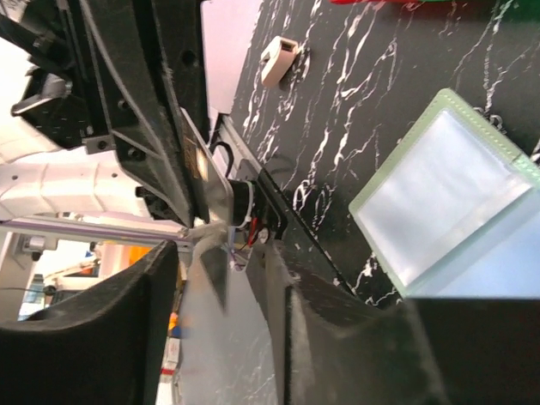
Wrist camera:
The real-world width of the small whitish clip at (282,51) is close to 6 centimeters.
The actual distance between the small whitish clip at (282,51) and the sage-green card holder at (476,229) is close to 34 centimeters.
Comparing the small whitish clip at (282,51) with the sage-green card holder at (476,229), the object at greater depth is the small whitish clip.
